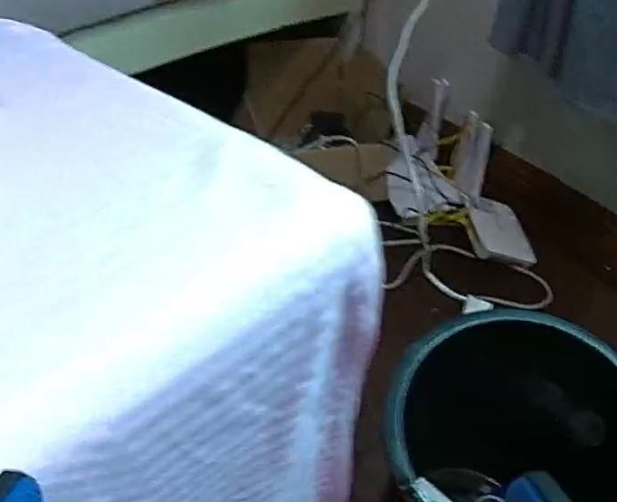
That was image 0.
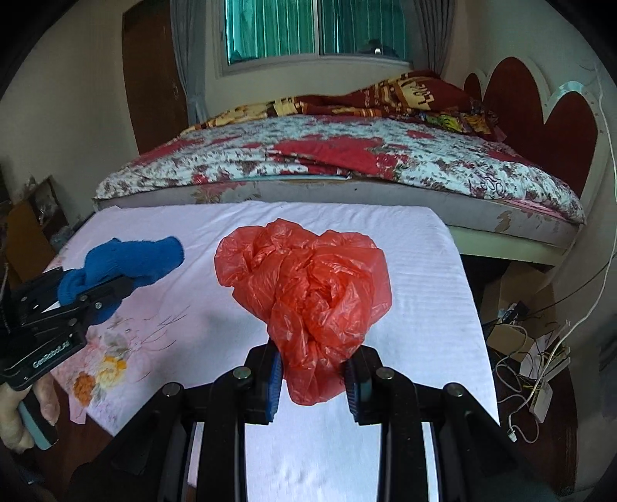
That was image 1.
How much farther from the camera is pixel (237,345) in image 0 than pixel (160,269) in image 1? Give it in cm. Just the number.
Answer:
3.9
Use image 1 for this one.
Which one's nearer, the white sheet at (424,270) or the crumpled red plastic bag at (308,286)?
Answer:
crumpled red plastic bag
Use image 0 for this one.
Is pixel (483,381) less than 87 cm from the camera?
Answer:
Yes
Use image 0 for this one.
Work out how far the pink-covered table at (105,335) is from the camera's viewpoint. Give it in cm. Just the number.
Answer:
18.4
